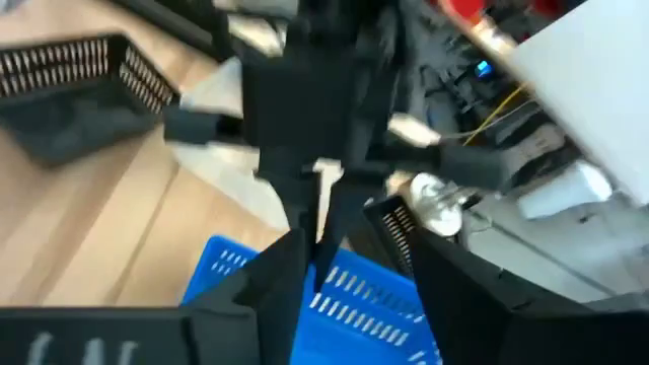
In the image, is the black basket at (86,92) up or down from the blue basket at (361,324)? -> Up
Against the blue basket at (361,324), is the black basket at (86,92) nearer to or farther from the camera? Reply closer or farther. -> Farther
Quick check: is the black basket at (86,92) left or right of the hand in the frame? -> Left
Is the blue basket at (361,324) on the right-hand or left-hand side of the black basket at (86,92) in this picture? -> Right
